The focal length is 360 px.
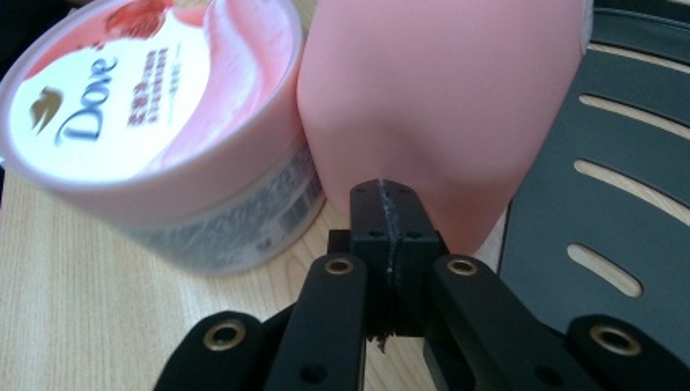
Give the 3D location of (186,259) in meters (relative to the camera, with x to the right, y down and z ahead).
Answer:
(-0.059, 0.024, 0.132)

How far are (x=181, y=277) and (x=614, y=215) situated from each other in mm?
176

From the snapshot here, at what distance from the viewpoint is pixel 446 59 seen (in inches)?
2.98

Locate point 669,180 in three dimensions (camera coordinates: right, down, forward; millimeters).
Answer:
(133, -6, 143)

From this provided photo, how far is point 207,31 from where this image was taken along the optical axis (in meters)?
0.113

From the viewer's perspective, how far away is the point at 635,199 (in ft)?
0.461

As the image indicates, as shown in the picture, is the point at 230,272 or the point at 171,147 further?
the point at 230,272

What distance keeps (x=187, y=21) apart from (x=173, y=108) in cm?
3.6

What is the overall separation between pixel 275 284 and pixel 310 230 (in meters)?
0.026

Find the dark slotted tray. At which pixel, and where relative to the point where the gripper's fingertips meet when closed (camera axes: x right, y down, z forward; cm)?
[625,220], offset (10.1, 0.3, 2.4)

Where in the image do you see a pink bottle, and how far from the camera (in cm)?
(440,105), 8.1 cm

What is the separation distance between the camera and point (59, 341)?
0.454ft

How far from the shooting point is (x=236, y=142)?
95 mm

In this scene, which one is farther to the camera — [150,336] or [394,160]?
[150,336]

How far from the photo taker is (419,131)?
86 mm

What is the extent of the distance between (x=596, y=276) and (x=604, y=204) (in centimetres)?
3.2

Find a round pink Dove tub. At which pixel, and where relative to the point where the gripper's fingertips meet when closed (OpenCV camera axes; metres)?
[153, 123], offset (-0.062, -0.027, -0.015)

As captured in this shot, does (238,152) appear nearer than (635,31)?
Yes

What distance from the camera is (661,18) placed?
188mm

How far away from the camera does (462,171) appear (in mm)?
91
